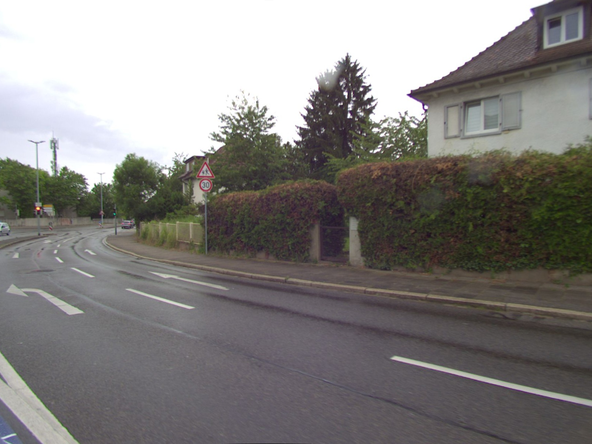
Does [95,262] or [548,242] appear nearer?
[548,242]

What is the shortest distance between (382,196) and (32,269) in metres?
12.7

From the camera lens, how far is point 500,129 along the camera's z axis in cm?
1403

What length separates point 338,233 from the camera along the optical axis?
1272 centimetres

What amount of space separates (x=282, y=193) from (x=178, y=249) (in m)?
10.0

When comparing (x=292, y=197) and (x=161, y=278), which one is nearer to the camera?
(x=161, y=278)

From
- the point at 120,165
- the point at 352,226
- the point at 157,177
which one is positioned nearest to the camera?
the point at 352,226

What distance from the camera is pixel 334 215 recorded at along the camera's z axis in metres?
12.1

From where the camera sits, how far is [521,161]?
26.2 ft

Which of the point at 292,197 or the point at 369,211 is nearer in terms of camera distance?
the point at 369,211

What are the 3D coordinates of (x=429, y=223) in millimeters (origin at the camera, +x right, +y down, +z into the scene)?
(3236, 37, 9284)

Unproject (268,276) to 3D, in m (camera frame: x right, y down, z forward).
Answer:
(-0.79, 1.49, 10.26)

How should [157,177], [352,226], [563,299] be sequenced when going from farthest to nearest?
[157,177] → [352,226] → [563,299]

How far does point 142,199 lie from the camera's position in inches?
1491

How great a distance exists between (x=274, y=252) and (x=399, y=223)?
5.10 m

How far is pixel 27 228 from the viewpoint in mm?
67803

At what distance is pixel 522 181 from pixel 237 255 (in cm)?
1031

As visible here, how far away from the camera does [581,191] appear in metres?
7.21

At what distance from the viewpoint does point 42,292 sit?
8.42m

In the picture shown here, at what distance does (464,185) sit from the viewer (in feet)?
28.0

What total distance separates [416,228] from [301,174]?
13.1m

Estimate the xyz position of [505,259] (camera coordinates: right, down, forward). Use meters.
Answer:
(4.61, 0.81, 8.51)

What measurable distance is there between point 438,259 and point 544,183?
2.79 metres
